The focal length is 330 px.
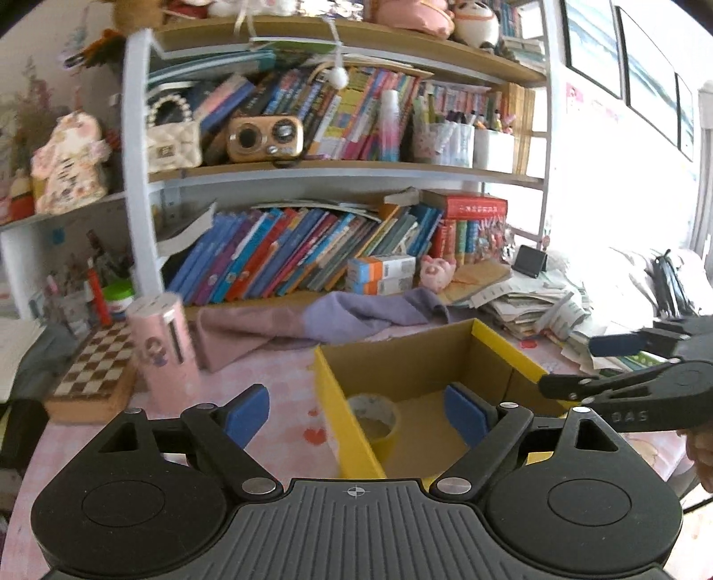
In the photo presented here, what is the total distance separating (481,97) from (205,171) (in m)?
0.68

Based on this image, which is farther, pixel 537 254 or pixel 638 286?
pixel 638 286

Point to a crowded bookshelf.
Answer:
(312, 170)

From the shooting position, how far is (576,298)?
600 millimetres

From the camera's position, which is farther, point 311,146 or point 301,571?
point 311,146

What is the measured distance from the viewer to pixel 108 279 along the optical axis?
628mm

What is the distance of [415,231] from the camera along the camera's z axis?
766 millimetres

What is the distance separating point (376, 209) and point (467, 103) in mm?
369

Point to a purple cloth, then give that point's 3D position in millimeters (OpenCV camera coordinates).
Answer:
(357, 312), at (-2, 9, 658)

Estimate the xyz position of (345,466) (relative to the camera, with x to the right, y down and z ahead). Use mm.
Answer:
(-13, 164, 321)

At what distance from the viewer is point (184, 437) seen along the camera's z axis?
0.08m

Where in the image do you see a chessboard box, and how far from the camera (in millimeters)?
[94, 375], 400 millimeters

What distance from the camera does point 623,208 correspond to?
1311 mm

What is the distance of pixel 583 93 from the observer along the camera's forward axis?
38.33 inches

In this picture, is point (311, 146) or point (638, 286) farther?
point (638, 286)

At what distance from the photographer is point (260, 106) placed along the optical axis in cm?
53.8

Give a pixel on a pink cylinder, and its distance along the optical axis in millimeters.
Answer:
(165,353), 379 millimeters

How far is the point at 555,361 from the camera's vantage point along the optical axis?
1.832ft

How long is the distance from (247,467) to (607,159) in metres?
1.80

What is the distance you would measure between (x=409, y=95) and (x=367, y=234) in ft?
1.10

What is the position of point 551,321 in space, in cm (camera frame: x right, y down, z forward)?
(39.4, 2.5, 60.1)
